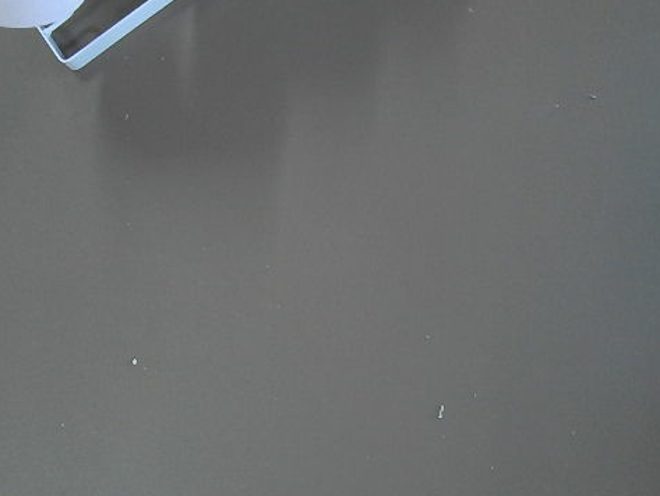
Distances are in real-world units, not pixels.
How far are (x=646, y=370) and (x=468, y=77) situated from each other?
20.2 cm

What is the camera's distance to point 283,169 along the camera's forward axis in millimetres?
401

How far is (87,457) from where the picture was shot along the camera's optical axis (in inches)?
15.49

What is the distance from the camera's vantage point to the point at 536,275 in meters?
0.381

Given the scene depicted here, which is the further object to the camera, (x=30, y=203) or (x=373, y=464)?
(x=30, y=203)

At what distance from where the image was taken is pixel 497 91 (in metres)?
0.395

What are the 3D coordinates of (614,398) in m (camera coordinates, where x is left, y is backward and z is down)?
(-0.163, -0.370, 0.087)

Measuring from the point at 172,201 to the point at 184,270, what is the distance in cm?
4.4

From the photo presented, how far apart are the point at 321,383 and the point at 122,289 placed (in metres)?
0.136

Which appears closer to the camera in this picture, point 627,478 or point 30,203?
point 627,478

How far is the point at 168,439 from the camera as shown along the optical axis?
390 mm

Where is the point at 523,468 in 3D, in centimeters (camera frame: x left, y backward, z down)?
(-11.2, -37.1, 12.7)

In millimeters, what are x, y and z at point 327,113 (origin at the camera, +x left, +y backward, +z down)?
(2, -402, -83)

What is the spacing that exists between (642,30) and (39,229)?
15.37 inches

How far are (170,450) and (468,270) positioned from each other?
0.683 ft

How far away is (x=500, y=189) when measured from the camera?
388 mm

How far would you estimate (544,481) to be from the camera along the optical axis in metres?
0.369

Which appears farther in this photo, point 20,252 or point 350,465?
point 20,252

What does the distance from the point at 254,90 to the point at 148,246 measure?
0.118m

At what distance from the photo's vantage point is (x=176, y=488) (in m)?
0.387

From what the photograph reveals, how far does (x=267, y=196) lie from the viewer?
40.0 cm
